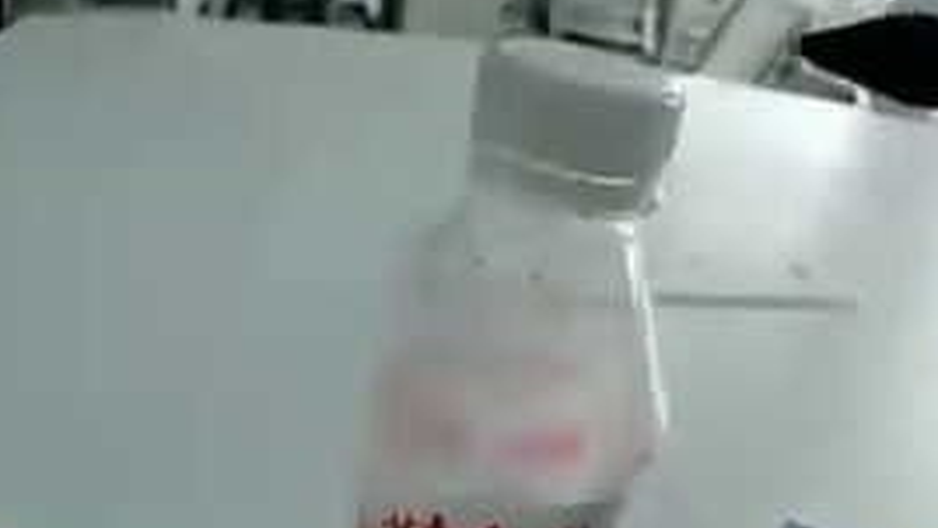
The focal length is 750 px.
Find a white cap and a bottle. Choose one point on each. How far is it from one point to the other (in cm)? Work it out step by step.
White cap: pixel (568, 120), depth ~ 10.0 cm
Bottle: pixel (519, 389), depth ~ 11.3 cm
Offset in the image plane ~ 4.0 cm
Depth offset = 11.3 - 10.0 = 1.3 cm
Total distance = sqrt(offset in the image plane**2 + depth offset**2) = sqrt(4.0**2 + 1.3**2) = 4.2 cm
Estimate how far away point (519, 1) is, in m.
3.15
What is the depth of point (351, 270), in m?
0.39
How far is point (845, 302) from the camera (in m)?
0.44
